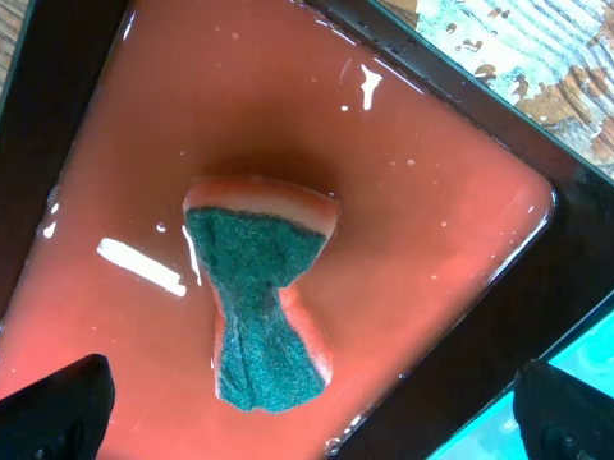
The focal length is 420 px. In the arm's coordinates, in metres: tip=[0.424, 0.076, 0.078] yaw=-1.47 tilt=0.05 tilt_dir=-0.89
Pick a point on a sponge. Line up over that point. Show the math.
Sponge: pixel (260, 221)
Spot straight below the gripper: (306, 263)
Offset right in the picture: about -0.016 m
Offset up in the picture: about 0.016 m
Picture right, in the arm's axes = (cos(yaw), sin(yaw)) = (cos(-1.47), sin(-1.47)) = (0.101, -0.995)
Picture up, in the arm's axes = (-sin(yaw), cos(yaw)) = (0.995, 0.101)
Move = offset right * picture right + offset up * picture up = -0.016 * (0.101, -0.995) + 0.016 * (0.995, 0.101) = (0.014, 0.018) m
Goal = tip + move = (0.424, 0.076) + (0.014, 0.018) = (0.438, 0.094) m
Distance to move = sqrt(0.014^2 + 0.018^2) = 0.023 m
Lined up already (within 0.02 m)? 0.023 >= 0.02, so no
